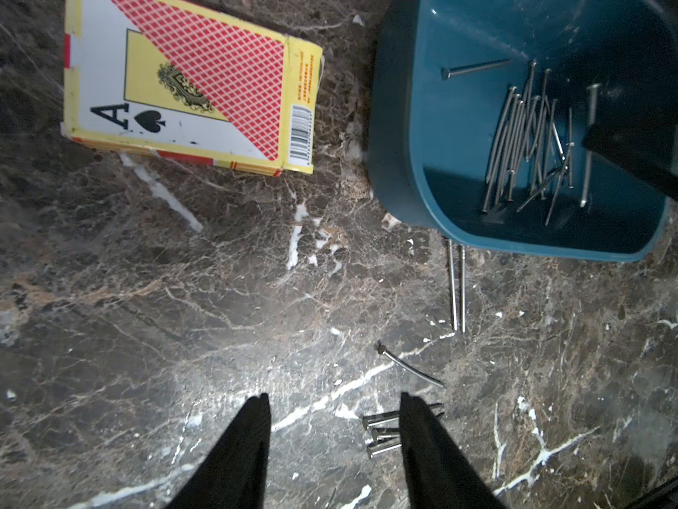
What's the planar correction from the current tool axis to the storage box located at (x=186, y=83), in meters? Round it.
Shift 0.07 m to the left and 0.09 m up.
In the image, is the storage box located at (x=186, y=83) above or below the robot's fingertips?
In the image, the storage box located at (x=186, y=83) is above the robot's fingertips.
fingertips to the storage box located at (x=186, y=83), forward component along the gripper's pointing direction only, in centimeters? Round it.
The storage box located at (x=186, y=83): 9 cm.
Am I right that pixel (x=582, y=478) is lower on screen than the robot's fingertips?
Yes.
